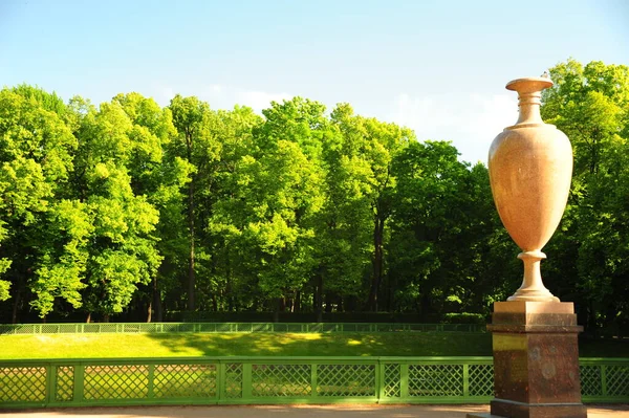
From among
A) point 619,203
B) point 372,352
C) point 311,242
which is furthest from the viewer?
point 311,242

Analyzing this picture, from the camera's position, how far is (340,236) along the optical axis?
147ft

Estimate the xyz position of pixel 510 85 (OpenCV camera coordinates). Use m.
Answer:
(2.92, -1.85, 9.95)

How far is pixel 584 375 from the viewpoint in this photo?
47.6 feet

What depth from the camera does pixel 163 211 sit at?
4431 centimetres

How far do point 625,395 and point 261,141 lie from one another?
3440 cm

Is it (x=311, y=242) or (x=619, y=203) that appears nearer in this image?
(x=619, y=203)

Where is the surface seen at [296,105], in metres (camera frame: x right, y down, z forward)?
(-1.30, -7.37, 47.25)

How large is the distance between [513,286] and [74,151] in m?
27.8

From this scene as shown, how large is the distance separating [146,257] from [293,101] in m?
15.0

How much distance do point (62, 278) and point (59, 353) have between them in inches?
178

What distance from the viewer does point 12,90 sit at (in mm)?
41500

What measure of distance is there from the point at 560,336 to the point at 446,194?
36674 mm

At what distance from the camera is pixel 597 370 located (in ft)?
48.1

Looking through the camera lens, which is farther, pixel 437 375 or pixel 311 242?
pixel 311 242

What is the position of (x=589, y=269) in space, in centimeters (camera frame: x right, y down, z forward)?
(1351, 298, 3266)

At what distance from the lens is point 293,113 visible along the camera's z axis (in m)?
45.8

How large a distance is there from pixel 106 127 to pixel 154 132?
440 centimetres

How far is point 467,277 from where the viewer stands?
45594 millimetres

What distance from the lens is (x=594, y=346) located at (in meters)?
34.4

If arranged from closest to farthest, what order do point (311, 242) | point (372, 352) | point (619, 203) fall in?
1. point (619, 203)
2. point (372, 352)
3. point (311, 242)

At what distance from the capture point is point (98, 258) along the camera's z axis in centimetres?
3819

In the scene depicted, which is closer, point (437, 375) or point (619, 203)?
point (437, 375)
